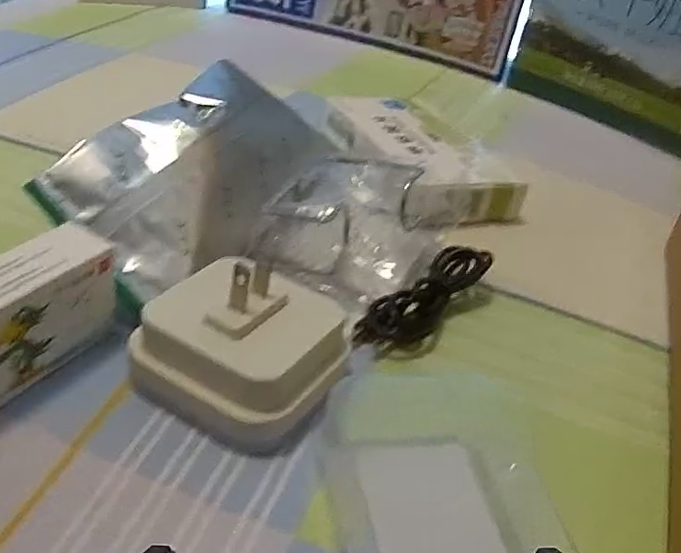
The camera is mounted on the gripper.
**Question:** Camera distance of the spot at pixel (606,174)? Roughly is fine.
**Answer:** 49 cm

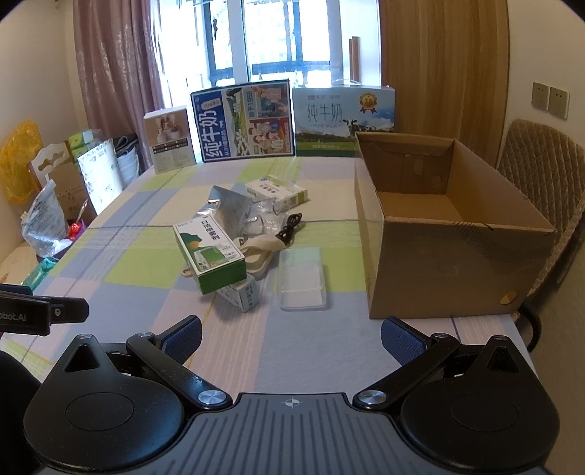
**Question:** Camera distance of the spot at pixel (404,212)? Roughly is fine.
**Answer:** 48 cm

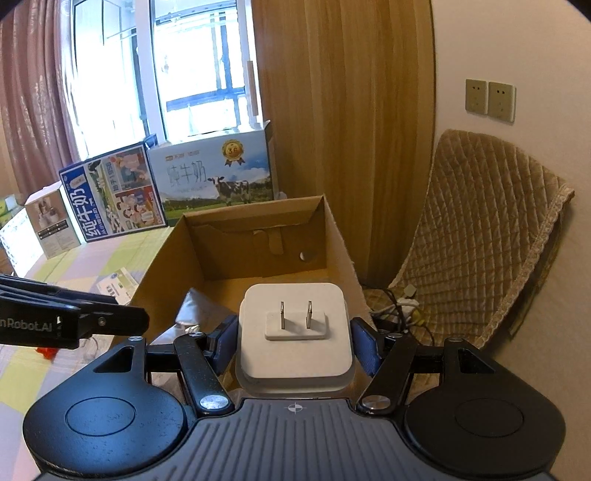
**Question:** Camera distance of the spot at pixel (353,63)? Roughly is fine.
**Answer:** 57 cm

